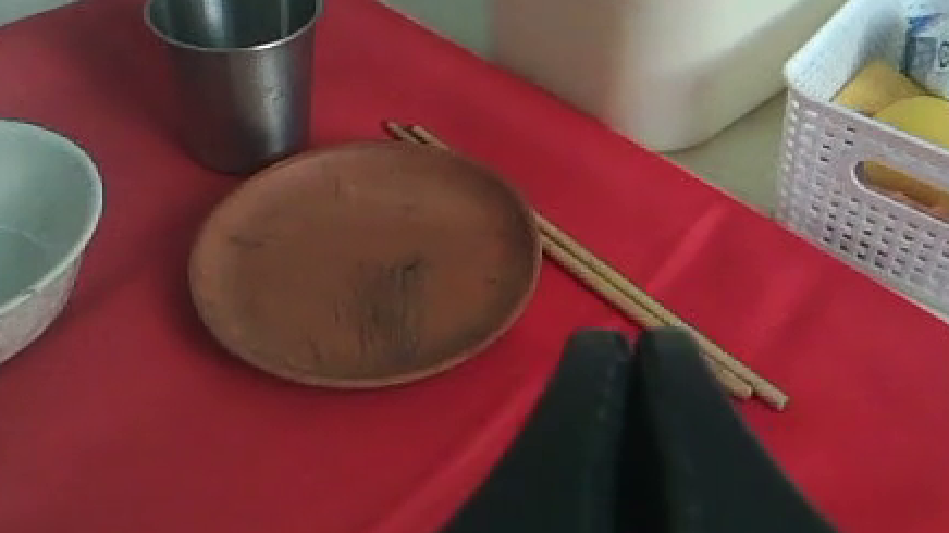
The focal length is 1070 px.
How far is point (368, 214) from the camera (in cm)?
50.0
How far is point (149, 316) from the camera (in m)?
0.45
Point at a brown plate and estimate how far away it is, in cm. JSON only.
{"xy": [371, 262], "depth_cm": 47.7}
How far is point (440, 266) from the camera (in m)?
0.48
